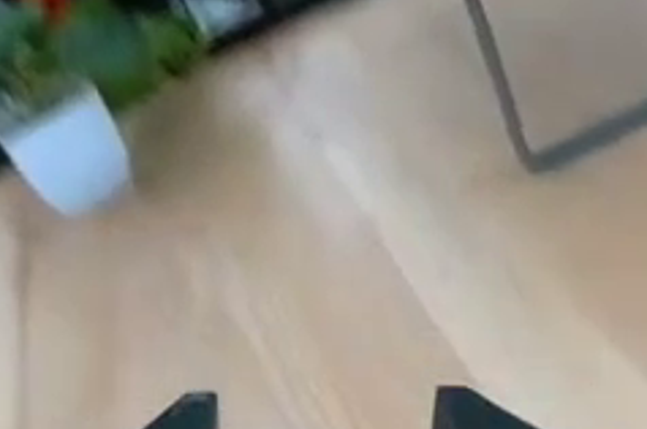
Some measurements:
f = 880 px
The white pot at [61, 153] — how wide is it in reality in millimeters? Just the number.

65

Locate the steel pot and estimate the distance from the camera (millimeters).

no steel pot in this image

